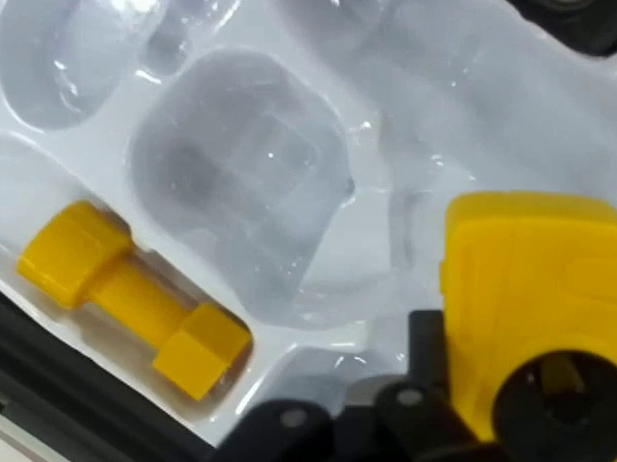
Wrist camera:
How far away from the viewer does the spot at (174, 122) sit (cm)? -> about 24.3cm
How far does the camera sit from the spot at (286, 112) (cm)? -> about 25.7cm
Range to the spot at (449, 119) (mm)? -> about 250mm
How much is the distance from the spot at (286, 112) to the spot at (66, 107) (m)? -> about 0.067m
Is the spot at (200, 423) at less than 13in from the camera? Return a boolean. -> true
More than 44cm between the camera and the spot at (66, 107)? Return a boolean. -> false
